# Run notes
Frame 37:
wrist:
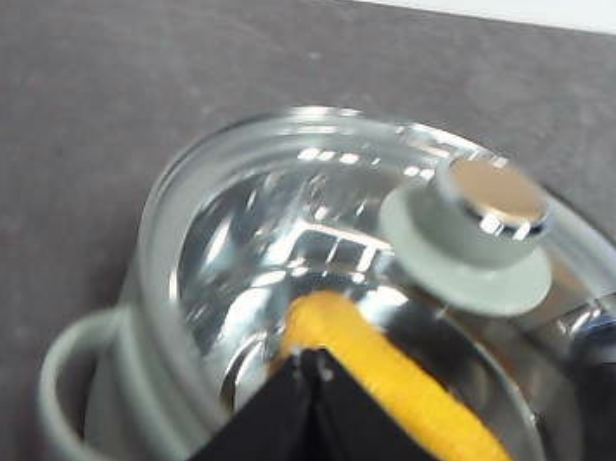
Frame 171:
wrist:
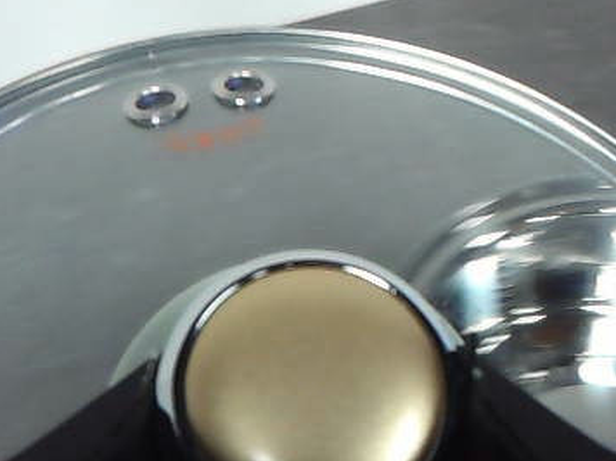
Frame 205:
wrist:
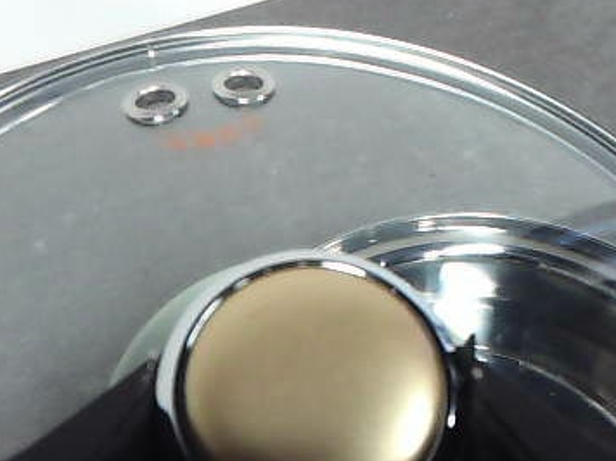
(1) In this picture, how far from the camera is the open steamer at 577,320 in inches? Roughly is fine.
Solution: around 7 inches
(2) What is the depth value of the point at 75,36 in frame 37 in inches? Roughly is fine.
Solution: around 25 inches
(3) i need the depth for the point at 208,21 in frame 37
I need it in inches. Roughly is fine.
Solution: around 29 inches
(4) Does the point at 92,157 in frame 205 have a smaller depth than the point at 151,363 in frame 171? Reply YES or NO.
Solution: NO
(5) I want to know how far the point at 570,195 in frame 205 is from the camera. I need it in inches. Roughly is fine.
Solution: around 7 inches
